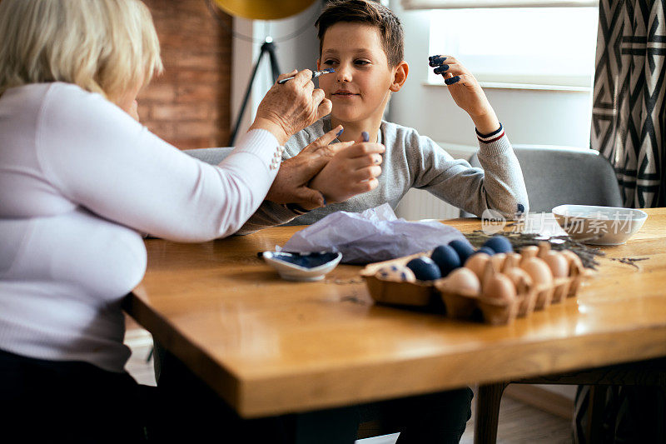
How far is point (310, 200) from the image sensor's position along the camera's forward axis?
1278 mm

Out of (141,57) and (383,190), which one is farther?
(383,190)

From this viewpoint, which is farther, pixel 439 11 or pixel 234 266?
pixel 439 11

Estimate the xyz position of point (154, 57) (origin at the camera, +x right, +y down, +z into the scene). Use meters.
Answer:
(-0.27, -0.24, 1.09)

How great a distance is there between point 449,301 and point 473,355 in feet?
0.35

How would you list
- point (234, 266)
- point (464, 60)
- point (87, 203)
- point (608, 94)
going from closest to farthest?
1. point (87, 203)
2. point (234, 266)
3. point (608, 94)
4. point (464, 60)

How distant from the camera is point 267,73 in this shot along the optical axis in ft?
12.2

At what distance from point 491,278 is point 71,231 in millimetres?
540

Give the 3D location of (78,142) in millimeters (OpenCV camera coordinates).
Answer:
(-322, -101, 924)

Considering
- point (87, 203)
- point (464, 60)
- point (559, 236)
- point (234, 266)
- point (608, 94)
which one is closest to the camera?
point (87, 203)

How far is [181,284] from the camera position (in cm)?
104

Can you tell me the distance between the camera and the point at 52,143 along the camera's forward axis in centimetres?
92

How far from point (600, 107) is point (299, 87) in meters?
1.32

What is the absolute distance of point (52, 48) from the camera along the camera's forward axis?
0.99m

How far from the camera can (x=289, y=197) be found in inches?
50.7

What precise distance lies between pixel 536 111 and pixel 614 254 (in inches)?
56.4

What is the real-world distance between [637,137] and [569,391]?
910 mm

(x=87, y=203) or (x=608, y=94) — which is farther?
(x=608, y=94)

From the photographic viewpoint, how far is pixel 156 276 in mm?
1074

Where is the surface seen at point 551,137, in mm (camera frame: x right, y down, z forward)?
(775, -301, 2594)

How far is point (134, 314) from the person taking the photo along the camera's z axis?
3.21 ft

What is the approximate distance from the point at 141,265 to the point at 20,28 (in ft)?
1.18

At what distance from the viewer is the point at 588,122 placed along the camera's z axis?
2479 mm
